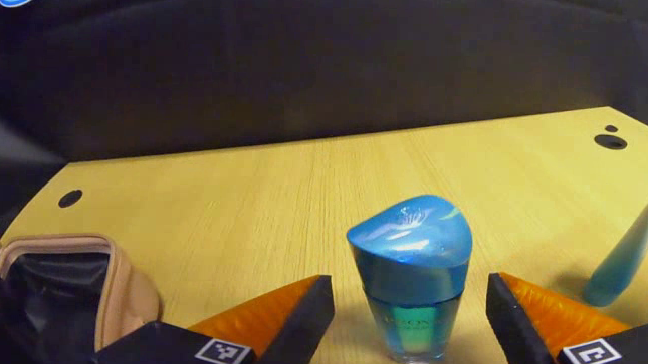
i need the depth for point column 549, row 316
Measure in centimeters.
Close to 8.9 centimeters.

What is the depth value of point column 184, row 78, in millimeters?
The depth is 384 millimeters.

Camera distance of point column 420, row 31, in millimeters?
344 millimeters from the camera.

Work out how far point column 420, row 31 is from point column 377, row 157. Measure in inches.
Straight line: 7.5 inches.

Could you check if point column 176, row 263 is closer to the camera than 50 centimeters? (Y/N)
Y.

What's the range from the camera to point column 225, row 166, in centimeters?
Looks like 44.3 centimeters.

